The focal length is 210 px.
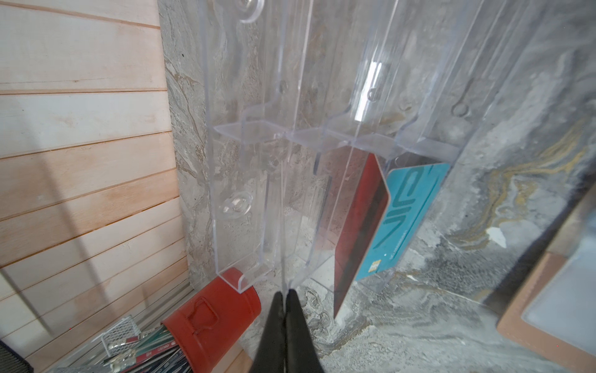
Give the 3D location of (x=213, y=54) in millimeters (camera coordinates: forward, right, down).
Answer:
(223, -78, -129)

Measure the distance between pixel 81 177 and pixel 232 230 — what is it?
9.01 inches

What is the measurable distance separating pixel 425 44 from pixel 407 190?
7.8 cm

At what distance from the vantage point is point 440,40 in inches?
4.45

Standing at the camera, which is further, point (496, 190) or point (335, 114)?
point (335, 114)

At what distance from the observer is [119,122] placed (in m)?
0.308

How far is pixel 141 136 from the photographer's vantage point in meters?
0.338

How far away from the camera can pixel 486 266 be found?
0.133 metres

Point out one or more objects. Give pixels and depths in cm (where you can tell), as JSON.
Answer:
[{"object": "teal card", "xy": [410, 219], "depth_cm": 13.4}, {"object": "red card", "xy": [360, 226]}, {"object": "clear acrylic rack", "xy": [258, 129]}]

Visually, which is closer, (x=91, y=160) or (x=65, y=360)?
(x=91, y=160)

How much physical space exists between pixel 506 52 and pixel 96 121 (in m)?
0.414

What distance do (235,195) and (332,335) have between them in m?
0.204

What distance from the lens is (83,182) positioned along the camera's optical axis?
0.307 meters

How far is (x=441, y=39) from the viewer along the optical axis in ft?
0.370

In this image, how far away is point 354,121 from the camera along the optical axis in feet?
0.508

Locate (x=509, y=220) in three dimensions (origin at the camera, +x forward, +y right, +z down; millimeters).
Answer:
(119, 128, 19)

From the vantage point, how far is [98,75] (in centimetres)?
26.9

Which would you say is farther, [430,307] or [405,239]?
[430,307]
